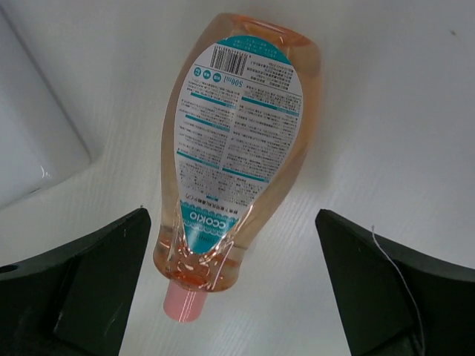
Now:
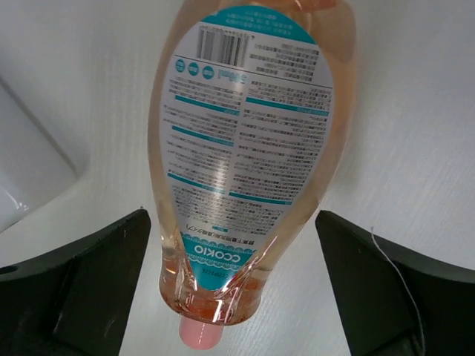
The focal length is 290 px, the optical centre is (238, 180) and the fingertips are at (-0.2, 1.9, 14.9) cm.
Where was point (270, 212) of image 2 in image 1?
[252, 187]
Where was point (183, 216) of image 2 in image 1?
[184, 187]
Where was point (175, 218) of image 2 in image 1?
[177, 189]
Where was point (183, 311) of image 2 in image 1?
[173, 277]
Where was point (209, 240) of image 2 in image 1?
[202, 208]
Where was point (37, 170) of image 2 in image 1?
[62, 148]
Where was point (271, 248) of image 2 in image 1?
[250, 219]
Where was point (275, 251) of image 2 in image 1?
[253, 225]
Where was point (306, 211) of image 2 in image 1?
[279, 192]
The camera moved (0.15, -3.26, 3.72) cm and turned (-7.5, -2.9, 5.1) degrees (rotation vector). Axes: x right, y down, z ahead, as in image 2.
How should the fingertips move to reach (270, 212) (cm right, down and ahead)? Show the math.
Same point in image 1: (252, 187)
Lens distortion: small
Without the rotation = (252, 187) rotated by (7.5, 2.9, -5.1) degrees = (266, 147)
Disparity in y = 147 - 212 = -65 px
Pixels from centre = 147 - 180 = -33 px
Depth = (focal length × move down - pixels from centre × move ahead) / disparity = (290 × (-3.26) - (-33) × 3.72) / (-65) = (-945.4 - (-122.76)) / (-65) = -822.64 / (-65) = 12.7 cm
Right of the camera = (x - centre x) × depth / focal length = (270 - 238) × 12.7 / 290 = 1.4 cm
Down from the camera = (y - centre y) × depth / focal length = (212 - 180) × 12.7 / 290 = 1.4 cm
From the fingertips = (right, down, depth) - fingertips = (1.4, 1.4, 12.7) - (-0.2, 1.9, 14.9) = (1.6, -0.5, -2.2) cm
Would the fingertips close on that exact spot? no
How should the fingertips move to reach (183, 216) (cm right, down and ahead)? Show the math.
Same point in image 1: (184, 187)
Lens distortion: small
Without the rotation = (184, 187) rotated by (7.5, 2.9, -5.1) degrees = (198, 153)
Disparity in y = 153 - 216 = -63 px
Pixels from centre = 153 - 180 = -27 px
Depth = (focal length × move down - pixels from centre × move ahead) / disparity = (290 × (-3.26) - (-27) × 3.72) / (-63) = (-945.4 - (-100.44)) / (-63) = -844.96 / (-63) = 13.4 cm
Right of the camera = (x - centre x) × depth / focal length = (183 - 238) × 13.4 / 290 = -2.5 cm
Down from the camera = (y - centre y) × depth / focal length = (216 - 180) × 13.4 / 290 = 1.7 cm
From the fingertips = (right, down, depth) - fingertips = (-2.5, 1.7, 13.4) - (-0.2, 1.9, 14.9) = (-2.3, -0.2, -1.5) cm
Would the fingertips close on that exact spot? maybe
